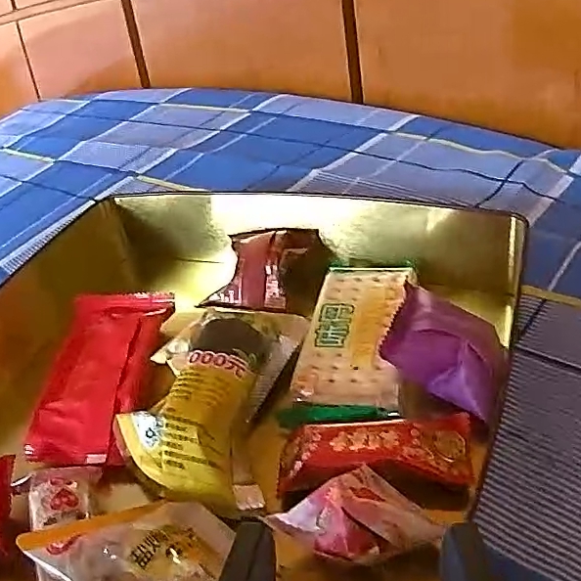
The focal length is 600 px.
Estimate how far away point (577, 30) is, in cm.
41.2
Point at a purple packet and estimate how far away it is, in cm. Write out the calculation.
Position in the image: (443, 346)
Edges: (391, 323), (499, 379)
Size in pixels = sqrt((499 - 391)^2 + (379 - 323)^2) = 122 px
Actual size ≈ 5.1 cm
Depth = focal length * actual size / size in pixels = 600 * 5.1 / 122 = 25.1 cm
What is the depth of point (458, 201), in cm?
39.7
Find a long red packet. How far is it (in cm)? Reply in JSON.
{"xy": [101, 369], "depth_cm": 27.8}
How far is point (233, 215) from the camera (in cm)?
34.3
